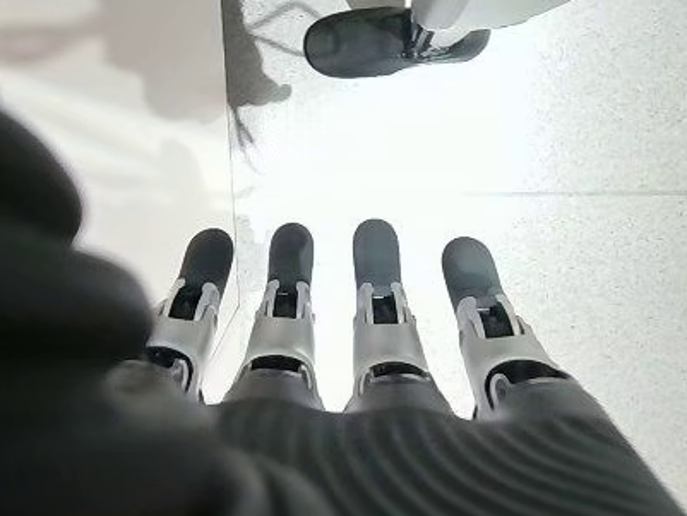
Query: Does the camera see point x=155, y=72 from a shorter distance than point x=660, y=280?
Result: yes
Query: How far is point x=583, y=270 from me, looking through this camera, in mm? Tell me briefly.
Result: Point x=583, y=270 sits about 579 millimeters away.
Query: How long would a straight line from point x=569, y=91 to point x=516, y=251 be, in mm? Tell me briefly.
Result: approx 168 millimeters
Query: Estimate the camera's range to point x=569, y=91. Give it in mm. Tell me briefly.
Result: Roughly 531 millimeters.
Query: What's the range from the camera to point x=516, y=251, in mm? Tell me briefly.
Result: Roughly 574 millimeters.
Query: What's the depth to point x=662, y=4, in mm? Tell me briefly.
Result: Estimated at 510 millimeters.
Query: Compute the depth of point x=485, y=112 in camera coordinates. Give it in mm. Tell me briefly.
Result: Its depth is about 536 millimeters.
